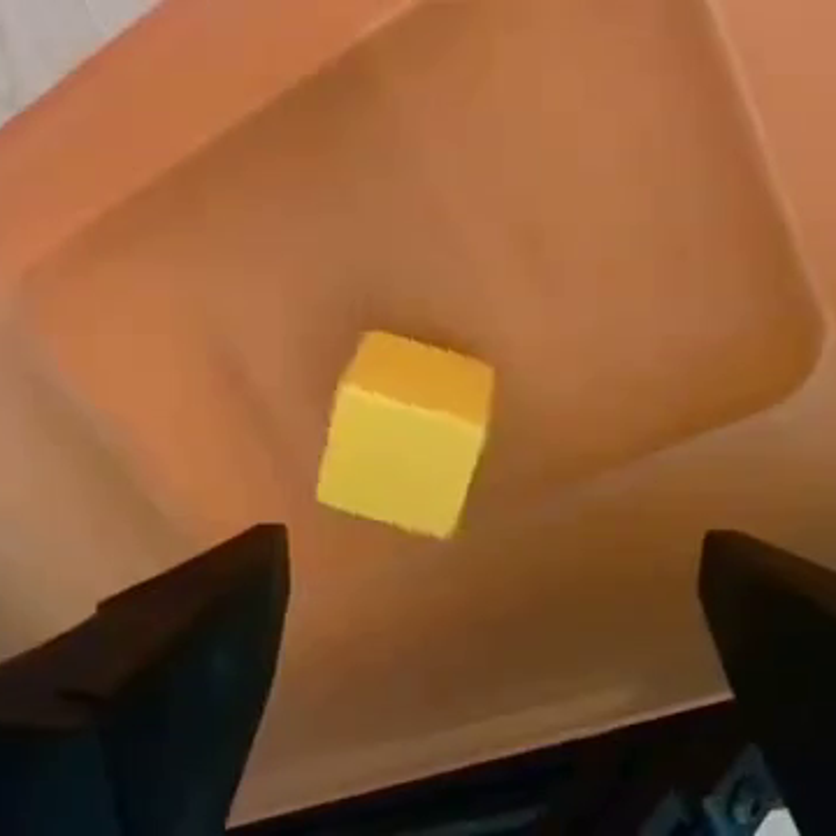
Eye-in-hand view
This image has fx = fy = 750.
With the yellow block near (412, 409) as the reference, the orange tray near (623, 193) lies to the right in the picture.
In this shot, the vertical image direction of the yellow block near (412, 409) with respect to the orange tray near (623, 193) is down.
